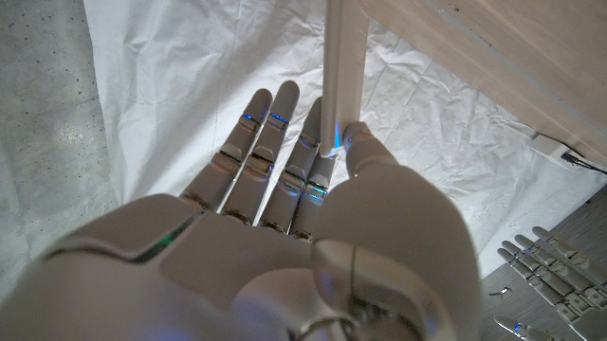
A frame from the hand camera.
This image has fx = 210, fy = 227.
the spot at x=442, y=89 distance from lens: 617 millimetres
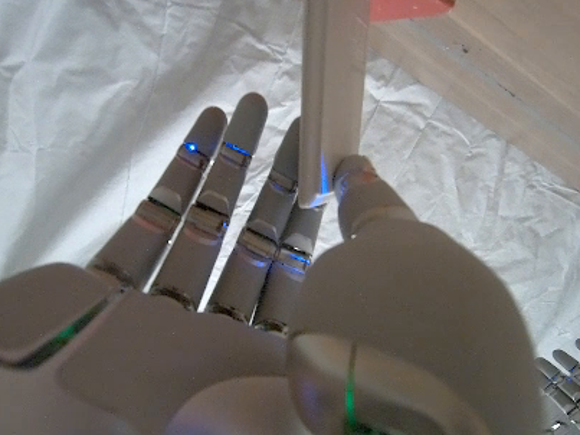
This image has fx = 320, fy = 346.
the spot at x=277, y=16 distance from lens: 538 millimetres
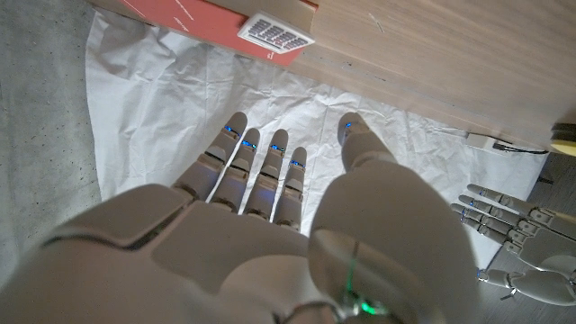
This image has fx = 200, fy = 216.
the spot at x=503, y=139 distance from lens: 702 millimetres
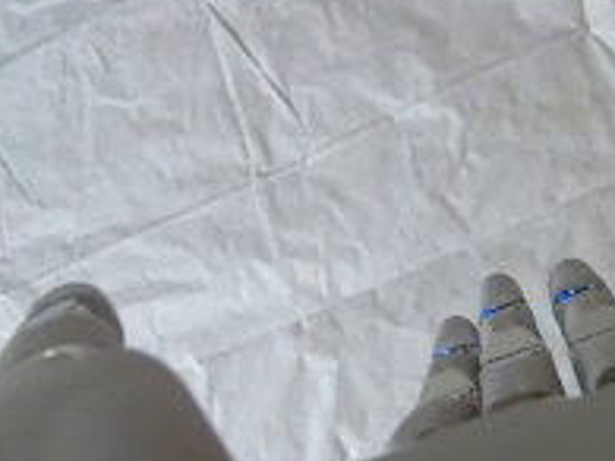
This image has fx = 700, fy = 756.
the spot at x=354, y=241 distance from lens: 570 millimetres
